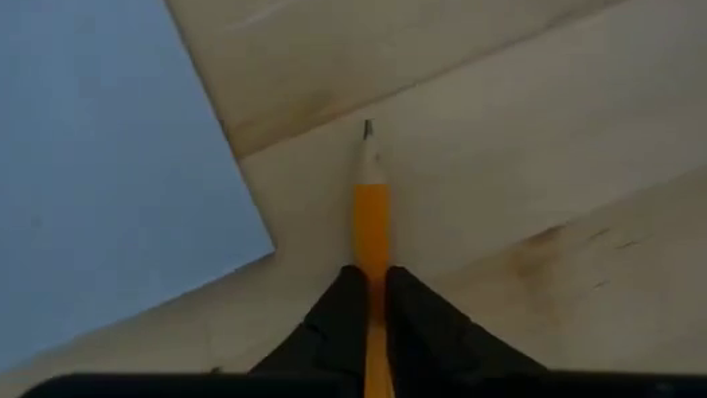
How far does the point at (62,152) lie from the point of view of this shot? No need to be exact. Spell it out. ninety-one millimetres
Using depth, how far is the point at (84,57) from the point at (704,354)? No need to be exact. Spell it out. one hundred seventy-five millimetres
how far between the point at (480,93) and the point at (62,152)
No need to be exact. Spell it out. ninety-three millimetres
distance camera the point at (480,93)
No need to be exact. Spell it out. one hundred millimetres
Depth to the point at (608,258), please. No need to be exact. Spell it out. one hundred fourteen millimetres
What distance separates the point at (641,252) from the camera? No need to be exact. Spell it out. one hundred fifteen millimetres
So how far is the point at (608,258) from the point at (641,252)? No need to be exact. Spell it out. nine millimetres
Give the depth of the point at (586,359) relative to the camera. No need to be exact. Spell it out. one hundred twenty-one millimetres
